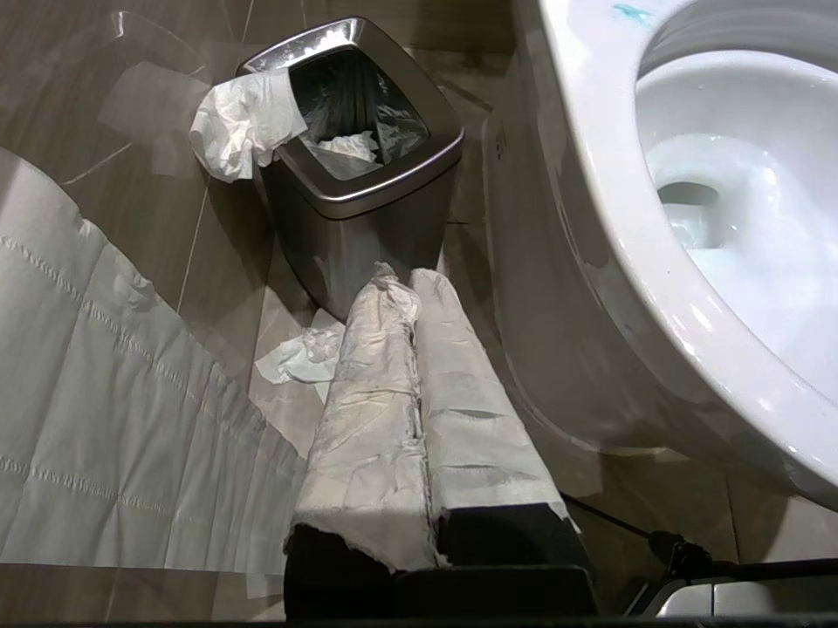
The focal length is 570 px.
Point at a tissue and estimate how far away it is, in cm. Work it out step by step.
Position in the image: (250, 120)
Edges: (191, 146), (298, 109)
Size in pixels = √((298 - 191)² + (146 - 109)²) = 113 px
Actual size ≈ 10.6 cm
Depth = focal length × actual size / size in pixels = 570 × 10.6 / 113 = 53.5 cm
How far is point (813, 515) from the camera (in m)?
0.683
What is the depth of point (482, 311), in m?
0.828
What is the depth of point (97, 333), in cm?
19.1
